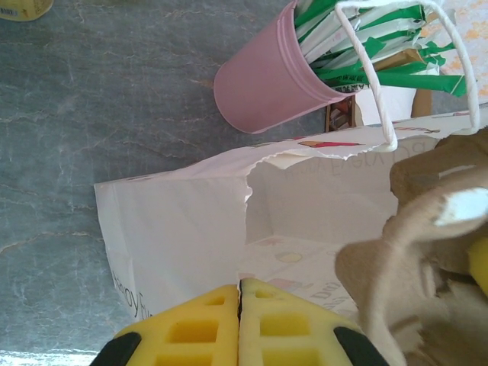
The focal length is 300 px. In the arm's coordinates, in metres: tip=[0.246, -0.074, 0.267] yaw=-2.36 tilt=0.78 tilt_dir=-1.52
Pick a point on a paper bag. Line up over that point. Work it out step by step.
Paper bag: pixel (264, 211)
Spot straight below the gripper: (108, 240)
Gap right in the image ≈ 0.158 m
Gap up in the image ≈ 0.027 m
Image right, in the arm's axes = (cos(yaw), sin(yaw)) = (cos(-2.36), sin(-2.36)) = (-0.710, -0.704)
Image up, in the arm's axes = (-sin(yaw), cos(yaw)) = (0.704, -0.710)
Move = gap right × image right + gap up × image up = 0.158 × (-0.710, -0.704) + 0.027 × (0.704, -0.710) = (-0.093, -0.130) m
New position = tip + move = (0.246, -0.074) + (-0.093, -0.130) = (0.153, -0.204) m
Length of the move = √((-0.093)² + (-0.130)²) = 0.160 m
Lined up before moving (within 0.02 m)? 0.160 ≥ 0.02, so no
